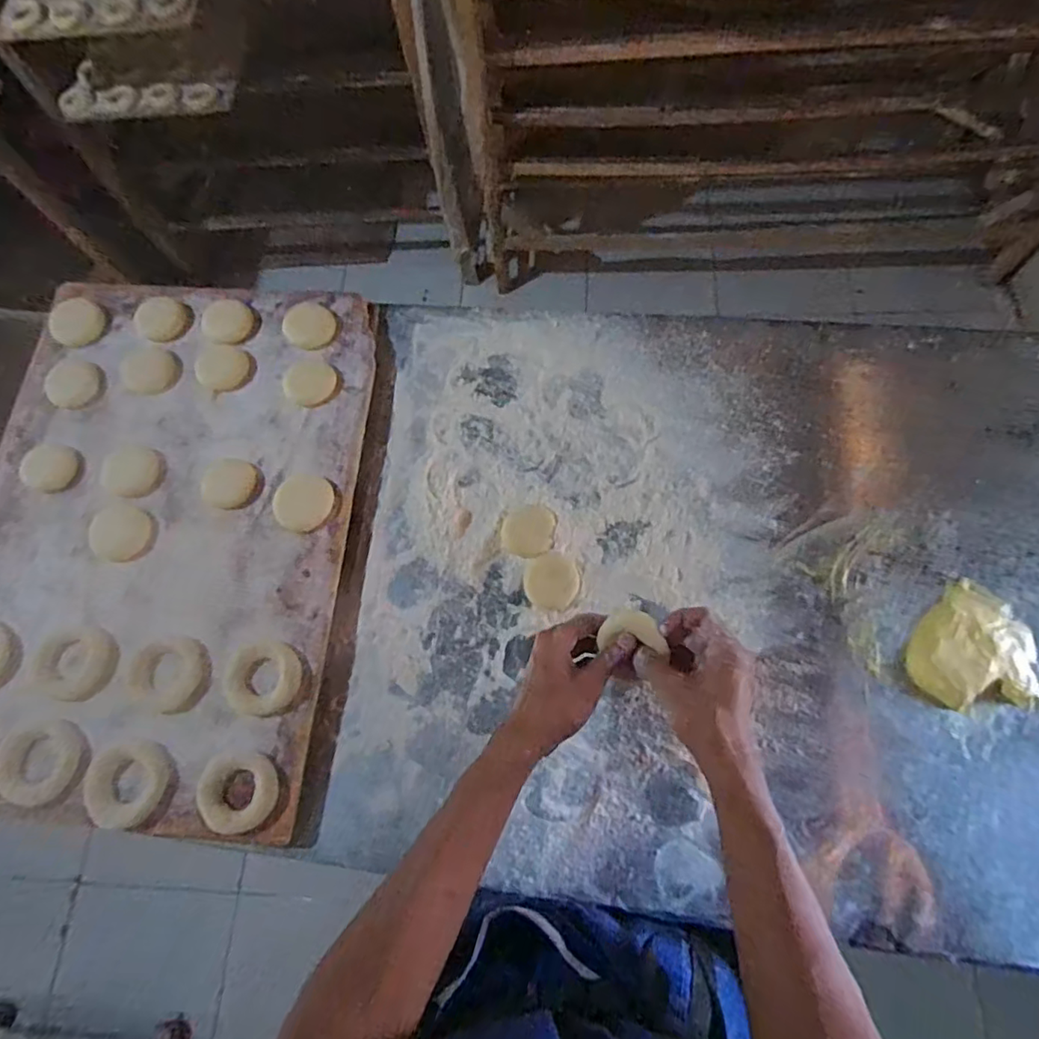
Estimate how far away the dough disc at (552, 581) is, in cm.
59.7
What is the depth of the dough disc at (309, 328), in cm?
69.2
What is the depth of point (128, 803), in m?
0.525
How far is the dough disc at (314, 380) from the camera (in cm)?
67.1
